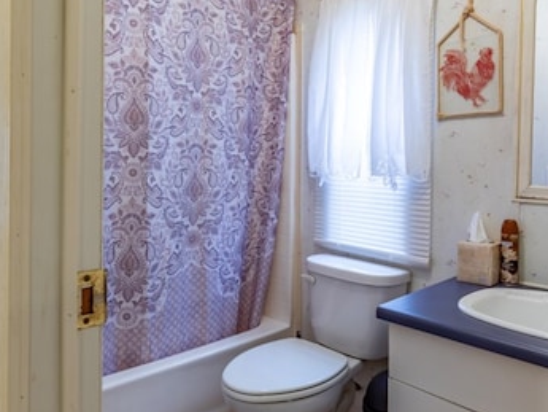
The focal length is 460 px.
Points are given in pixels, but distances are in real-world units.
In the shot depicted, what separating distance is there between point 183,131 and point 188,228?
1.33 ft

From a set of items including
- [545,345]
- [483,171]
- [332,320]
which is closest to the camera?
[545,345]

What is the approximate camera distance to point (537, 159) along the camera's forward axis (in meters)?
1.47

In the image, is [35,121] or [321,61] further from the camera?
[321,61]

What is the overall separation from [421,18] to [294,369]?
1.36 meters

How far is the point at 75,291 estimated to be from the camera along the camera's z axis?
25.9 inches

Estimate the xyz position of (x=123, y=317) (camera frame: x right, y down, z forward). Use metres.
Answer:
(-0.58, 0.42, 1.82)

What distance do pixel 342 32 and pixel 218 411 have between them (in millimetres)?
1703

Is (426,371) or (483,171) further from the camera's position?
(483,171)

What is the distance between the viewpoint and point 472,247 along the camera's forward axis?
156cm

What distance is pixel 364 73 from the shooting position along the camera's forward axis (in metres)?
1.87

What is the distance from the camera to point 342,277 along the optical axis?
1.84m

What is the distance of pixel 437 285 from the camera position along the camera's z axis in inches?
61.4

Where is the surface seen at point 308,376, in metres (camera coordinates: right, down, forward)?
(0.12, 0.58, 1.63)

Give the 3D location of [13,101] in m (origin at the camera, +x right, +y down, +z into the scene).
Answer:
(-0.35, -0.14, 0.61)

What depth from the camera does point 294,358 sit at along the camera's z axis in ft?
5.81

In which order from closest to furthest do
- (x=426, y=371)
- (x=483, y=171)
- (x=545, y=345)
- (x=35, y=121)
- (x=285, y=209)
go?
1. (x=35, y=121)
2. (x=545, y=345)
3. (x=426, y=371)
4. (x=483, y=171)
5. (x=285, y=209)

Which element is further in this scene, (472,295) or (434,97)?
(434,97)

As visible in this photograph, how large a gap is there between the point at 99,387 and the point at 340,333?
130cm

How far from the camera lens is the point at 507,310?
143cm

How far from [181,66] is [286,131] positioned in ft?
2.07

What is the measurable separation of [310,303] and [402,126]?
2.75 ft

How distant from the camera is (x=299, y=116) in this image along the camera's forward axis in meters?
2.23
